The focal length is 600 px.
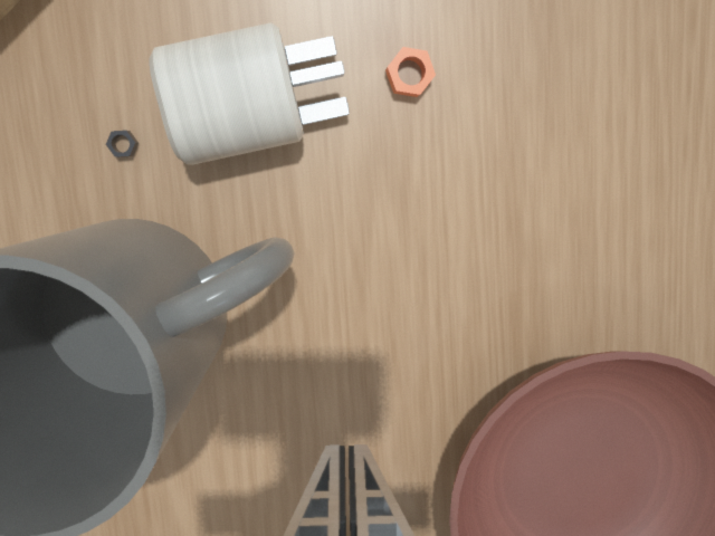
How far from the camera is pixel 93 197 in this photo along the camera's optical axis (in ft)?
0.771

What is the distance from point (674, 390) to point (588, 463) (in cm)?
4.9

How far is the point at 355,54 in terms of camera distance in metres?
0.232

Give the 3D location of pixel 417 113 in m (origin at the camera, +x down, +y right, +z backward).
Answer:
(-0.061, 0.024, -0.237)

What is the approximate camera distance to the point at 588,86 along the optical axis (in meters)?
0.240

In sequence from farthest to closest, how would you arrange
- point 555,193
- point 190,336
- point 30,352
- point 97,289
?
point 555,193, point 30,352, point 190,336, point 97,289

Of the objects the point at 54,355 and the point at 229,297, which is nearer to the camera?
the point at 229,297

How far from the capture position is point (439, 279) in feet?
0.817

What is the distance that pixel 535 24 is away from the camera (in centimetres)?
23.4

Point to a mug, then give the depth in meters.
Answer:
[96, 369], 0.242 meters

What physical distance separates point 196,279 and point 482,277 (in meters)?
0.115

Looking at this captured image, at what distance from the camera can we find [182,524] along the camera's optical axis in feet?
0.853

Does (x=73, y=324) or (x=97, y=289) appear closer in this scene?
(x=97, y=289)

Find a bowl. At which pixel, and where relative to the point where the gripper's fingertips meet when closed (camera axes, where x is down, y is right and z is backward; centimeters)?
(594, 452), offset (4.1, 10.5, -14.0)

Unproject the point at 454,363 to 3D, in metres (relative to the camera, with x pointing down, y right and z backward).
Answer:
(0.041, 0.041, -0.255)

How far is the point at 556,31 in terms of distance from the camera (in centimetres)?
23.5

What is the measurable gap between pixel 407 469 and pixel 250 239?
0.120 metres

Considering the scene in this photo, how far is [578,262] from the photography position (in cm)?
25.1

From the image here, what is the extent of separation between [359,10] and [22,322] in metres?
0.171

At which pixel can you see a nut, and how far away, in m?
[423,65], 0.227 m

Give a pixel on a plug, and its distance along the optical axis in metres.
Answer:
[239, 92], 0.199 metres
